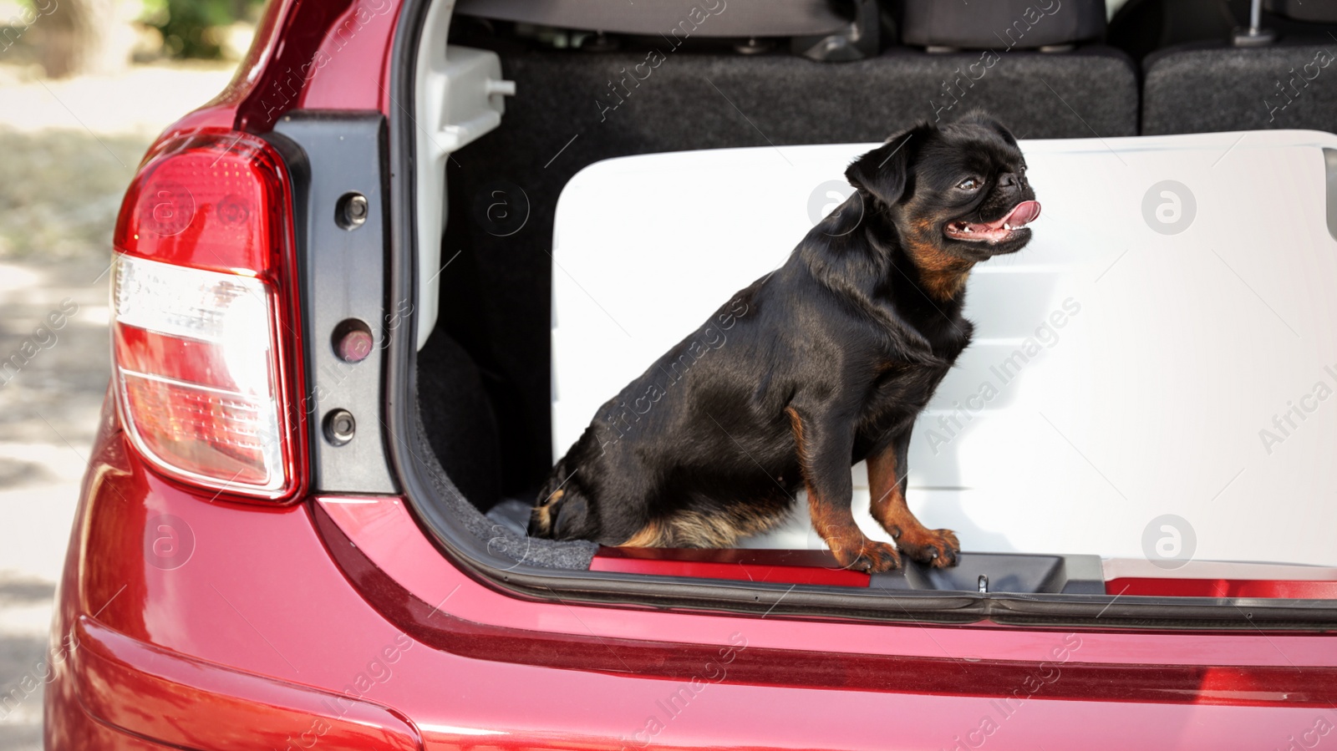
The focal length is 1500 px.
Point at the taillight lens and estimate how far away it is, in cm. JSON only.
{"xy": [209, 317], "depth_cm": 139.3}
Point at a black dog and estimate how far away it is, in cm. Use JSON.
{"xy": [810, 367], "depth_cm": 163.2}
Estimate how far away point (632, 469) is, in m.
1.74
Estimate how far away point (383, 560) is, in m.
1.39
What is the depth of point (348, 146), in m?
1.42
